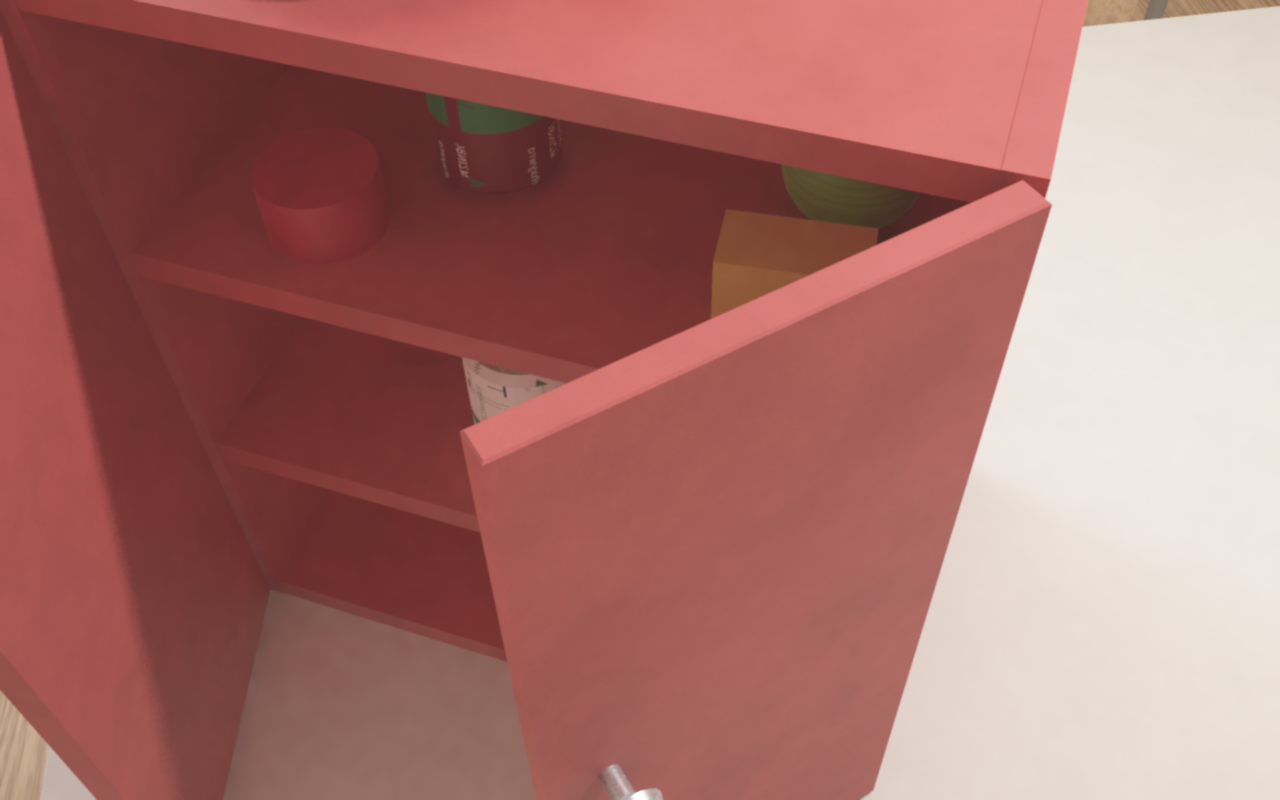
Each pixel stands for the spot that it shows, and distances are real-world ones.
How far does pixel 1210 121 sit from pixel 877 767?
748 millimetres

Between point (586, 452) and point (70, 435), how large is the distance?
31.9 centimetres

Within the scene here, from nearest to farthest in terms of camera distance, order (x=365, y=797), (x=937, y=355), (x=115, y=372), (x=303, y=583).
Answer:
(x=937, y=355), (x=115, y=372), (x=365, y=797), (x=303, y=583)

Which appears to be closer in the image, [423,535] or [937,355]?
[937,355]

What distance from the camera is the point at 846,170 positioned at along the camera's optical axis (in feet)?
1.416

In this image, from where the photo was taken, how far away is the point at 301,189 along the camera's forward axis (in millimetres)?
587

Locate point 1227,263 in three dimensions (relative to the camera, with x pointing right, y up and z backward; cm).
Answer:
(48.6, 11.3, -104.1)

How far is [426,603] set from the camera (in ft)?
2.720

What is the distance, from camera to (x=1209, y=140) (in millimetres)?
1143

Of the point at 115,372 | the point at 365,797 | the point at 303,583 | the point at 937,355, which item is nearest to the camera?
the point at 937,355

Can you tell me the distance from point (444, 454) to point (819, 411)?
35.2cm

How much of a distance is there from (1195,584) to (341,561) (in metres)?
0.576

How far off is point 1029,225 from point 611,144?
302 mm

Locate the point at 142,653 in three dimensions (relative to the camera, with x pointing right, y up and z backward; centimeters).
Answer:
(-25.5, -13.0, -64.4)

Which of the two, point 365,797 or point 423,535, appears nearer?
point 365,797

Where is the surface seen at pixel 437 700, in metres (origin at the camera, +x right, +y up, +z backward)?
(-0.129, -0.191, -0.801)

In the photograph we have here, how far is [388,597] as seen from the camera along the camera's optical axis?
32.78 inches

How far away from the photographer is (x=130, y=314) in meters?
0.632

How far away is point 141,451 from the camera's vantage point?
0.644 m

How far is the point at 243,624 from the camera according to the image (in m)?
0.798

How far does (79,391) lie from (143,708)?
176mm

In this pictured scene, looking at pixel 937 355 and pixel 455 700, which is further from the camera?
pixel 455 700

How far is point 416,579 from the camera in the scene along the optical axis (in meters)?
0.841
